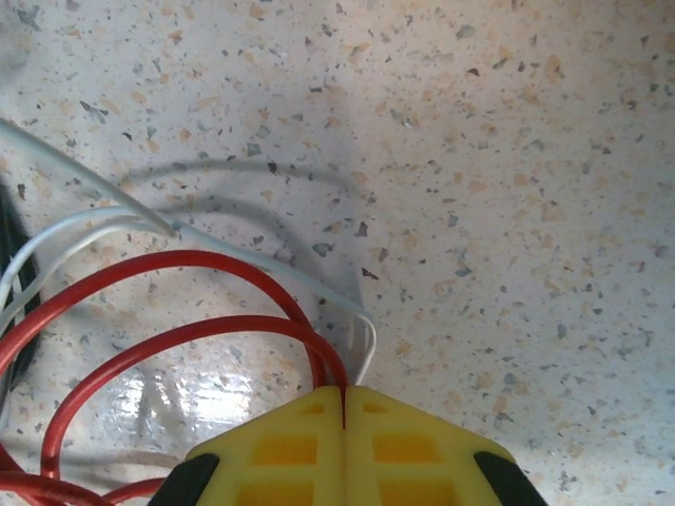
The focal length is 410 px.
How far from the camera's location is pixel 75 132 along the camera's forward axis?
92 mm

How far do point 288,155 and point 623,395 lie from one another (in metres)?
0.09

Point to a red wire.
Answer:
(179, 253)

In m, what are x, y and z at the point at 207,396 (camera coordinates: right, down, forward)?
(-0.032, 0.034, 0.100)

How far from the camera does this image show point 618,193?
0.287 feet

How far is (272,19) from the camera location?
0.09 metres

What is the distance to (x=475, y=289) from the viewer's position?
92 mm

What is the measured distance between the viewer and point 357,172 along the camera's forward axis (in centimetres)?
9.0

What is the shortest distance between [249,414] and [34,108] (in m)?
0.09

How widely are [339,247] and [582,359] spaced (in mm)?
61

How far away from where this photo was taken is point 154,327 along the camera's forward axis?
98mm

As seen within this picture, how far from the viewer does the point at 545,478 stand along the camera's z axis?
0.321ft

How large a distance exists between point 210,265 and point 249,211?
0.60 inches

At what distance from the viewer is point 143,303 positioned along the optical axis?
97mm

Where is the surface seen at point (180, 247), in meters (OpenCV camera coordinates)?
(-0.036, -0.002, 0.095)
